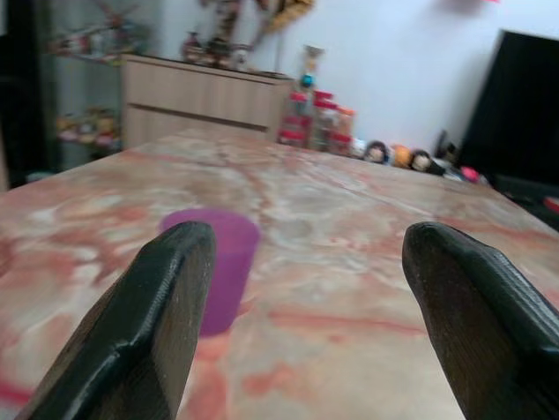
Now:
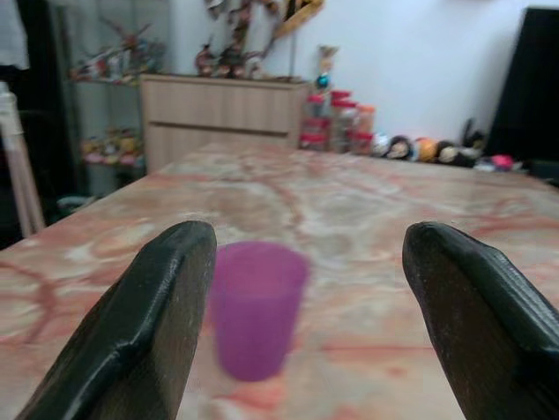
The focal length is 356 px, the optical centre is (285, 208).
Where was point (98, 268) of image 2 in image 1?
[61, 230]
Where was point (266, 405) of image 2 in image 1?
[210, 358]
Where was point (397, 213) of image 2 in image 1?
[360, 207]
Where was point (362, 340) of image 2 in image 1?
[309, 311]
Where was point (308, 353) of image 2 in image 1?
[256, 318]
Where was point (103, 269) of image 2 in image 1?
[67, 231]
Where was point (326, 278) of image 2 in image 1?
[283, 257]
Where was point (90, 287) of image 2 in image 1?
[52, 246]
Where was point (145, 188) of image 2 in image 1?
[117, 163]
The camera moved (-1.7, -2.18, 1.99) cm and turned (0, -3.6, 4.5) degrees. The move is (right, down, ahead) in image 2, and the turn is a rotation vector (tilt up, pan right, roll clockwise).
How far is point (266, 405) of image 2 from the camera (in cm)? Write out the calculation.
Match in image 1: (210, 358)
Lens distortion: small
With the camera's turn undone = (210, 358) rotated by (0, 3.6, -4.5) degrees = (245, 361)
Parallax in y = 361 - 405 = -44 px
Pixels from centre = 361 - 208 = 153 px
Depth = (focal length * move down - pixels from centre * move ahead) / parallax = (356 * (-2.18) - 153 * 1.99) / (-44) = (-776.08 - 304.47) / (-44) = -1080.55 / (-44) = 24.6 cm
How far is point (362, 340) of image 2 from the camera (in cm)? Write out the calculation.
Match in image 1: (309, 311)
Lens distortion: small
With the camera's turn undone = (309, 311) rotated by (0, 3.6, -4.5) degrees = (340, 309)
Parallax in y = 309 - 340 = -31 px
Pixels from centre = 309 - 208 = 101 px
Depth = (focal length * move down - pixels from centre * move ahead) / parallax = (356 * (-2.18) - 101 * 1.99) / (-31) = (-776.08 - 200.99) / (-31) = -977.07 / (-31) = 31.5 cm
